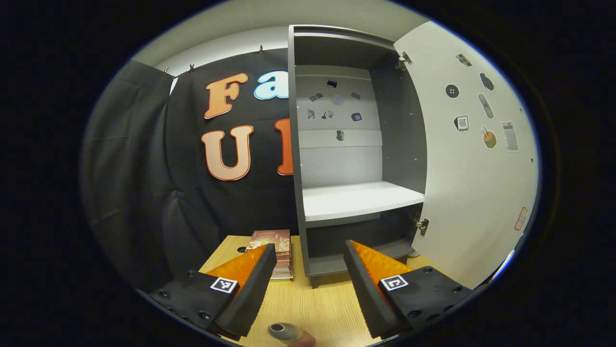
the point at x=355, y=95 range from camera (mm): 579
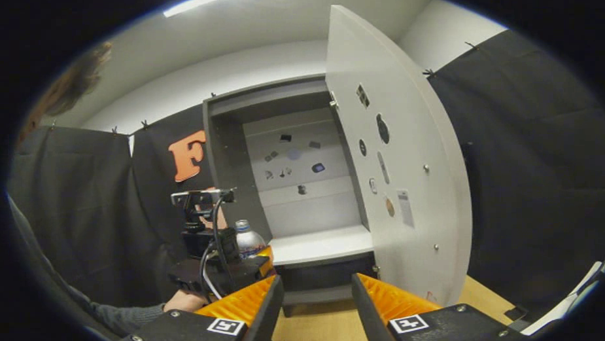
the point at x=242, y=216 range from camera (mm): 671
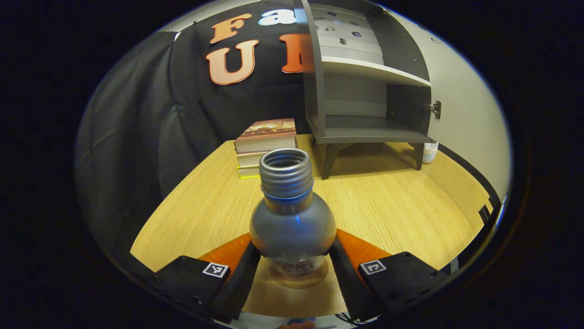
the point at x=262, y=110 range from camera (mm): 721
